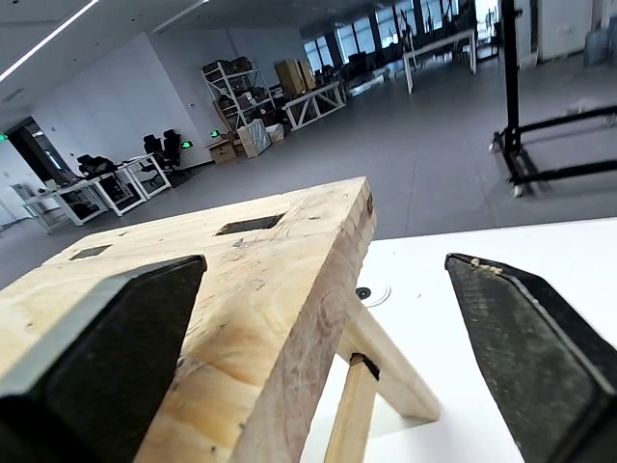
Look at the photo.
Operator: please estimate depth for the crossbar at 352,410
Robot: Looks like 159 mm.
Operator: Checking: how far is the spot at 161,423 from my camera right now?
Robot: Its depth is about 66 mm.
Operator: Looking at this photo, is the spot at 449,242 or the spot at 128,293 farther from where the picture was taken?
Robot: The more distant is the spot at 449,242.
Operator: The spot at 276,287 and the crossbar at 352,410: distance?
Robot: Around 98 mm, point to point.
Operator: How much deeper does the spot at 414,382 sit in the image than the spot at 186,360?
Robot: Just about 125 mm.
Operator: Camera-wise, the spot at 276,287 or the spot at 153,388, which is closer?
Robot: The spot at 153,388 is closest.
